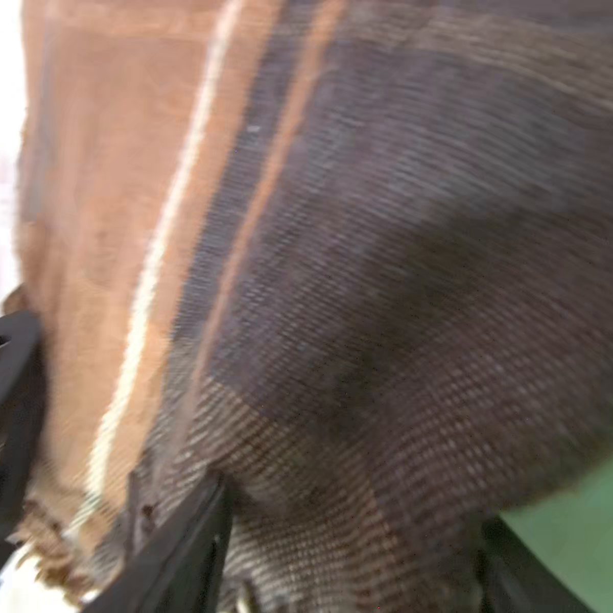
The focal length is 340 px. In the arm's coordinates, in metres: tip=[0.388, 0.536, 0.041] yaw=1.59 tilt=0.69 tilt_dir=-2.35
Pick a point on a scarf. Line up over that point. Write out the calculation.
Scarf: at (417, 212)
Going straight down, the gripper lands at: (324, 499)
Offset right in the picture ≈ 0.027 m
Offset up in the picture ≈ 0.068 m
Picture right, in the arm's axes = (cos(yaw), sin(yaw)) = (cos(1.59), sin(1.59)) = (-0.019, 1.000)
Picture up, in the arm's axes = (-sin(yaw), cos(yaw)) = (-1.000, -0.019)
Move = offset right · picture right + offset up · picture up = 0.027 · (-0.019, 1.000) + 0.068 · (-1.000, -0.019) = (-0.069, 0.026) m
New position = tip + move = (0.388, 0.536) + (-0.069, 0.026) = (0.319, 0.562) m
Distance to move = √((-0.069)² + 0.026²) = 0.074 m
Lined up before the move (within 0.02 m)? 0.074 ≥ 0.02, so no
